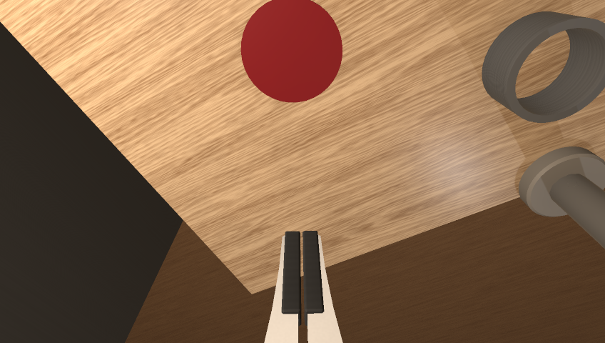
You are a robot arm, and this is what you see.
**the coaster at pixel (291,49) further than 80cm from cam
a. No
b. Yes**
a

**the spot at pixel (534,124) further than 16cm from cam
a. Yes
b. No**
a

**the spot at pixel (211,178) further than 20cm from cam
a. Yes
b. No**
a

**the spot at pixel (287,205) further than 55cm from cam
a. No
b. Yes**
a

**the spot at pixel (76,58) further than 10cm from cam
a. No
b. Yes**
b

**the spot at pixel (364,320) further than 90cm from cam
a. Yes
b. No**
a

